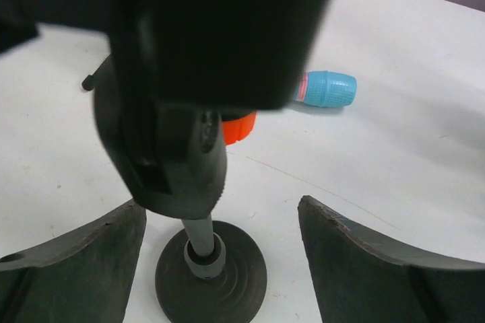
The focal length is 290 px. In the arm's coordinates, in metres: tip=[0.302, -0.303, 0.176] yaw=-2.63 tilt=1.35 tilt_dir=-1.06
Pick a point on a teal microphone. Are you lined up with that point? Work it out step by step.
Teal microphone: at (327, 87)
Spot straight below the gripper: (226, 253)
Gap right in the picture: about 0.125 m
Gap up in the picture: about 0.189 m
Picture right, in the arm's axes = (cos(yaw), sin(yaw)) = (cos(-2.63), sin(-2.63)) = (-0.872, -0.490)
Picture up, in the arm's axes = (-sin(yaw), cos(yaw)) = (0.490, -0.872)
Move = gap right * picture right + gap up * picture up = 0.125 * (-0.872, -0.490) + 0.189 * (0.490, -0.872) = (-0.016, -0.226) m
Target = tip + move = (0.302, -0.303) + (-0.016, -0.226) = (0.286, -0.529) m
Length of the move = sqrt((-0.016)^2 + (-0.226)^2) = 0.227 m
Lined up (within 0.02 m)? 0.227 >= 0.02, so no
